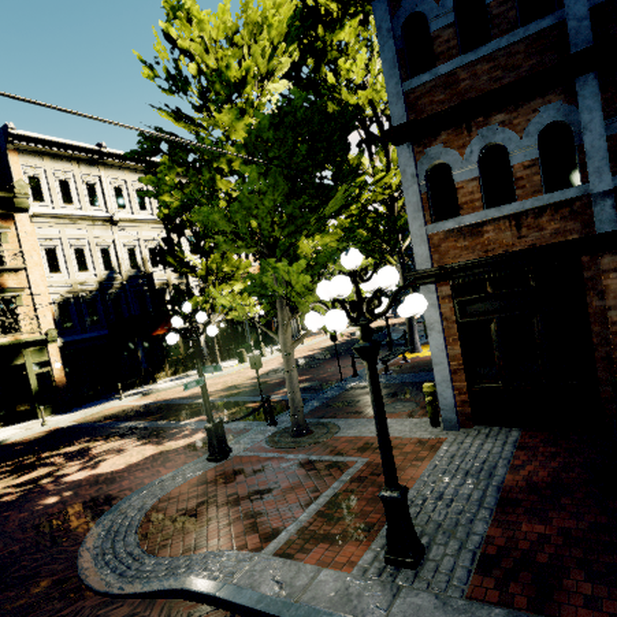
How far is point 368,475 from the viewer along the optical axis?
7665mm

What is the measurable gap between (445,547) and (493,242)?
5.60 meters

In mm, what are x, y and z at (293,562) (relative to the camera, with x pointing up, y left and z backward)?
(-3232, 194, -5342)

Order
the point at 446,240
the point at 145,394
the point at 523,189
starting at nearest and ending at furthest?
1. the point at 523,189
2. the point at 446,240
3. the point at 145,394

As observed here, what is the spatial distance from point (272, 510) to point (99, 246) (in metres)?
22.6

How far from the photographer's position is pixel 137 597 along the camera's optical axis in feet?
17.4

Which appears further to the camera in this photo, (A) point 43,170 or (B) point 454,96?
(A) point 43,170

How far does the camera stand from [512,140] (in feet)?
27.0

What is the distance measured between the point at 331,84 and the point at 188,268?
13.0m

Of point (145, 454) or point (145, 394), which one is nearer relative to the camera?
point (145, 454)

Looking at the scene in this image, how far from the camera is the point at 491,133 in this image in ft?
27.4

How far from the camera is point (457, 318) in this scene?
30.0ft

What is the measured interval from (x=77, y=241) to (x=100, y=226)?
183cm

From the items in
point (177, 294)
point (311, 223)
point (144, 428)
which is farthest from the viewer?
point (177, 294)

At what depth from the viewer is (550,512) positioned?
564cm

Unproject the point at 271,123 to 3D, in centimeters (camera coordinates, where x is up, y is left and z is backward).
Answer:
(377, 78, -926)

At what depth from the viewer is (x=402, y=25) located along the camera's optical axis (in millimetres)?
9014

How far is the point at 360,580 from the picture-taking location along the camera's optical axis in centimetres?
481

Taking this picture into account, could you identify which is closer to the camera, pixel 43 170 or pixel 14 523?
pixel 14 523

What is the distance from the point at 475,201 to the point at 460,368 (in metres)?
3.28

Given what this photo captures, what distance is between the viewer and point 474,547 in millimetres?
5100

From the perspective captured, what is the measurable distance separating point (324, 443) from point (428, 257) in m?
4.60

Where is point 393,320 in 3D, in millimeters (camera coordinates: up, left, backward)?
(-1259, -7745, -40945)
